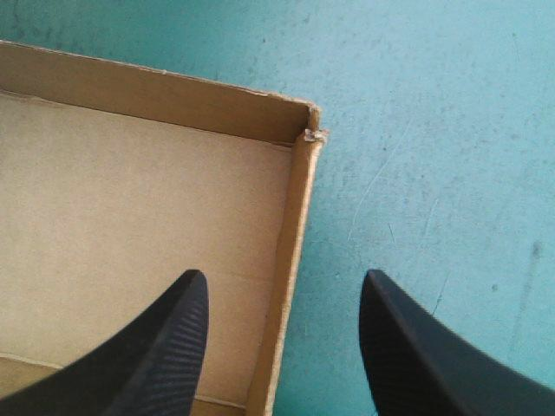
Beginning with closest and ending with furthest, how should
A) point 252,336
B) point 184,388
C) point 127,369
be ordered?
point 127,369, point 184,388, point 252,336

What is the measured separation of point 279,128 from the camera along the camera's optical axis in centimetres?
25.2

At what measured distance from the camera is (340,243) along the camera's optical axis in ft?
0.954

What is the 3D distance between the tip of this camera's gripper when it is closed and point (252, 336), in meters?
0.178

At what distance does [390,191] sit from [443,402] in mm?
235

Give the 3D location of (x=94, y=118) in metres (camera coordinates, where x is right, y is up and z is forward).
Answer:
(-0.126, 0.048, 0.298)

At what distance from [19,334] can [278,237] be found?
0.184 meters

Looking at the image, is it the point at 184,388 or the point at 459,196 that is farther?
the point at 459,196

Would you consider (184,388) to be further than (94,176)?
No

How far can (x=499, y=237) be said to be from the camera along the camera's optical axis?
289 mm

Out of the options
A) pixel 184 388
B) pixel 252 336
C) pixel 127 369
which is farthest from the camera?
pixel 252 336

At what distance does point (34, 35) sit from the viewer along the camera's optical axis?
304 millimetres

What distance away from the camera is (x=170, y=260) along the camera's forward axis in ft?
0.953

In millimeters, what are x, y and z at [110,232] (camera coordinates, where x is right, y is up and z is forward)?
(-113, -30, 293)

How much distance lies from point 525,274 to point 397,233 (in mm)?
88

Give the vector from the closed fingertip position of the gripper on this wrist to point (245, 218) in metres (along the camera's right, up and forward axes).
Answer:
(-0.022, 0.011, 0.169)

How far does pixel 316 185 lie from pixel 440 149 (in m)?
0.087

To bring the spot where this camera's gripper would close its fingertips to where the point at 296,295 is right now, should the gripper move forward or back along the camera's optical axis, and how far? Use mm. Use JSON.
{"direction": "forward", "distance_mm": 166}

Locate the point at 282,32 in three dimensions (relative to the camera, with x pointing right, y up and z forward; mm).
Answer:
(4, 108, 299)

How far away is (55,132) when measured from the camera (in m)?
0.297

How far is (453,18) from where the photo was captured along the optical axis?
11.69 inches

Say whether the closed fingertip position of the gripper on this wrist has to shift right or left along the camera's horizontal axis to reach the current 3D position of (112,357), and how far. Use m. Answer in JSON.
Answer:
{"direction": "left", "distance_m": 0.030}

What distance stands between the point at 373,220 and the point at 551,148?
0.129 m

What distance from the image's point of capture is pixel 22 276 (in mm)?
291

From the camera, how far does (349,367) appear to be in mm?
285

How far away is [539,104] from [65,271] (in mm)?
340

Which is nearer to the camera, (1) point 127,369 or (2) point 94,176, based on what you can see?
(1) point 127,369
